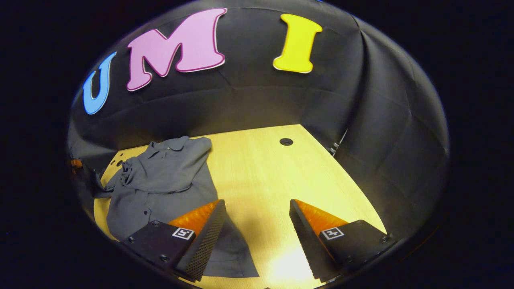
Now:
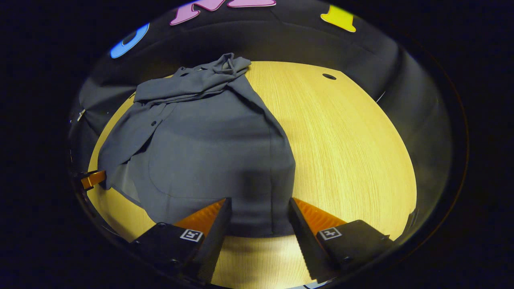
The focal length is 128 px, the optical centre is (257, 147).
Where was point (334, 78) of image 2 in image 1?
[291, 141]
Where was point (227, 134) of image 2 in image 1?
hidden
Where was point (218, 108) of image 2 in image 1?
[190, 207]
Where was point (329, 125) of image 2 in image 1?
[277, 212]
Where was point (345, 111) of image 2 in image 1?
[296, 189]
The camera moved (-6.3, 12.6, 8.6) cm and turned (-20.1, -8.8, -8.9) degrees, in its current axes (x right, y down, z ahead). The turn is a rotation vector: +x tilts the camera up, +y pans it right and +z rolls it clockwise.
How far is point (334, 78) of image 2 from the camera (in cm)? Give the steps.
Same point in image 1: (291, 141)
Lens distortion: too large to triangulate
Depth by eye: about 35.2 cm
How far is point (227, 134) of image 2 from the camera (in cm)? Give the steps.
Same point in image 1: hidden, so can't triangulate
Depth by eye: about 19.0 cm
